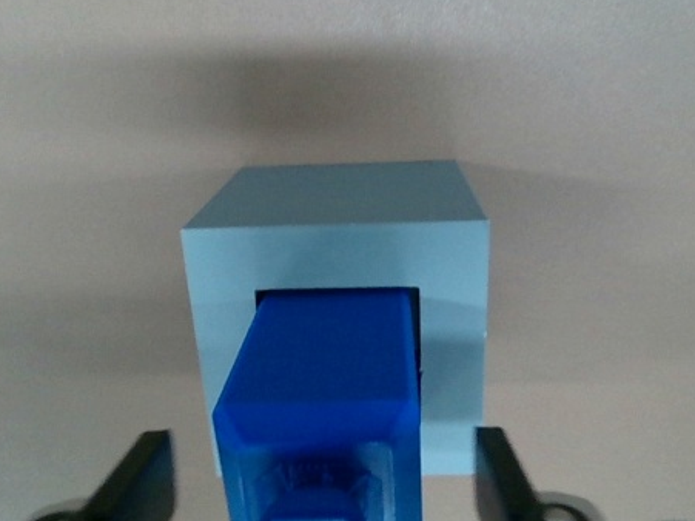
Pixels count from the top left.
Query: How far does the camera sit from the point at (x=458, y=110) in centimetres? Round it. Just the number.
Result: 23
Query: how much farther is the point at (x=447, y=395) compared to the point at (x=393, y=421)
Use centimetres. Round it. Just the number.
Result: 6
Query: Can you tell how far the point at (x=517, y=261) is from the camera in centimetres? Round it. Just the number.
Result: 26
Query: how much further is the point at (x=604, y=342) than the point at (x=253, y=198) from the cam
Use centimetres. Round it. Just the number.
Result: 7
